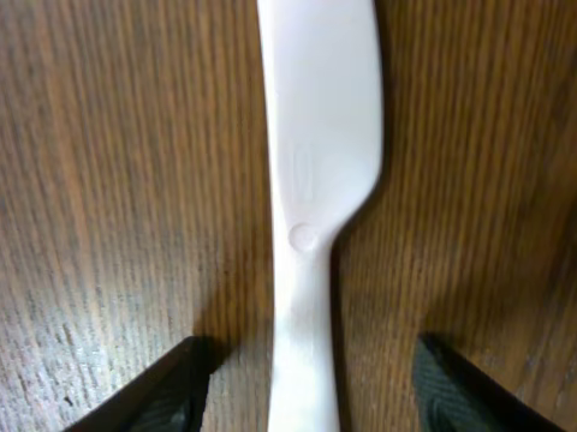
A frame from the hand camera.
By my estimate, the spot at (309, 359) is 95 millimeters from the camera.
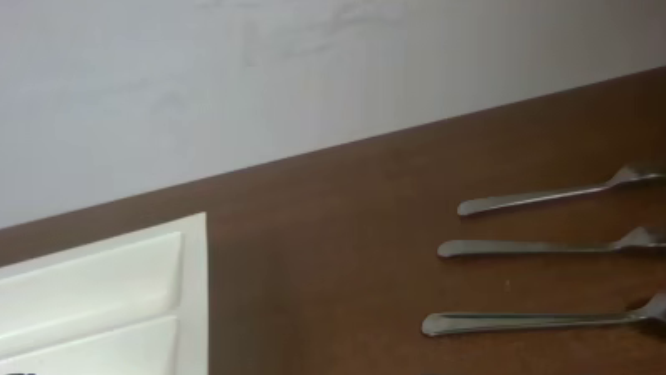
By my estimate, the spot at (282, 292) is 396 millimeters from the camera.
